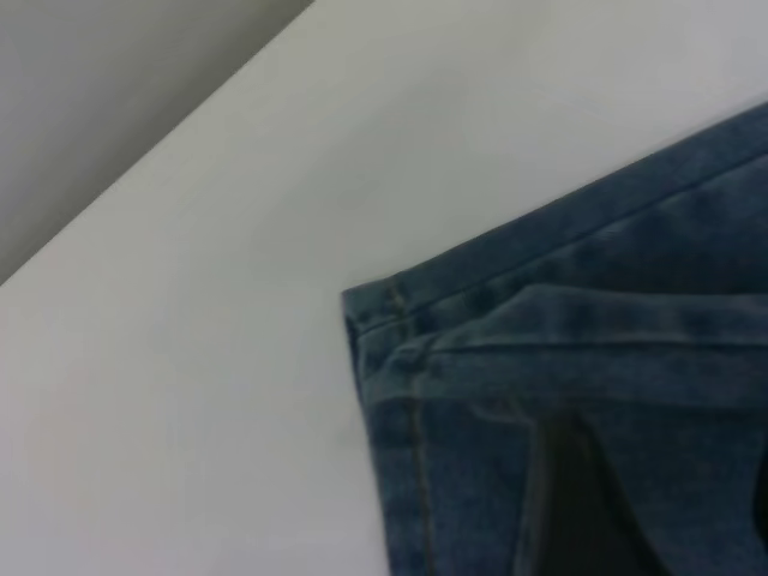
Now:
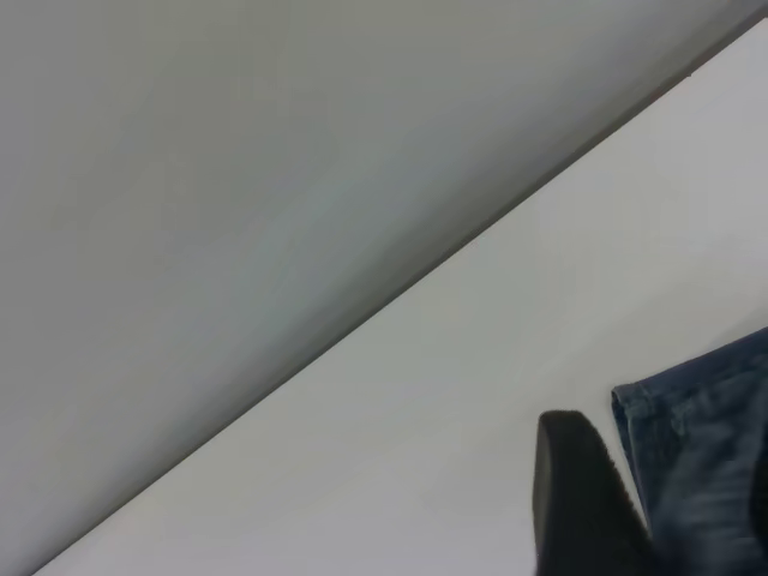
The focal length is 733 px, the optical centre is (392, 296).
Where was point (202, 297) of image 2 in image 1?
out of view
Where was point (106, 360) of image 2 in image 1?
out of view
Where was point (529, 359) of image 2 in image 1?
out of view
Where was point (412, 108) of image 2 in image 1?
out of view
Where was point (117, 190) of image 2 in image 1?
out of view
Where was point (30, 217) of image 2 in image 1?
out of view
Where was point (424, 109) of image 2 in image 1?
out of view
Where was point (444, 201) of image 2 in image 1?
out of view
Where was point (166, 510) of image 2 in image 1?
out of view
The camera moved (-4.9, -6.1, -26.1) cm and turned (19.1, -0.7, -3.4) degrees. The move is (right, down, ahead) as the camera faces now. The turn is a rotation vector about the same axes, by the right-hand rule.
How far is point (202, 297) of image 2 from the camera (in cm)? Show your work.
Match in image 1: out of view, so can't triangulate
Depth ~ 47.6 cm
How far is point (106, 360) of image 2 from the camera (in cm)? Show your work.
Match in image 1: out of view, so can't triangulate
Depth ~ 48.0 cm
